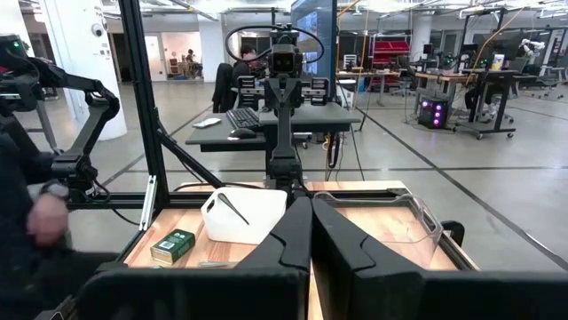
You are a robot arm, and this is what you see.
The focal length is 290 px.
- How distant is point x=78, y=196 from point x=396, y=130, in feet?
= 16
- What's the depth of point x=92, y=15 in this frame, in feet?
= 11
- Please determine how far apart point x=160, y=27 and point x=92, y=15 are. I need it in feet.
= 6
- Range to point x=78, y=196, in feet?
= 3
- Which lies at the greater depth: point x=160, y=27 or point x=252, y=260?
= point x=160, y=27
- Find the distance between point x=252, y=260 and point x=399, y=146. I need it in feet.
= 14
- Which one is more in the foreground, point x=526, y=170 or point x=396, y=130?
= point x=526, y=170
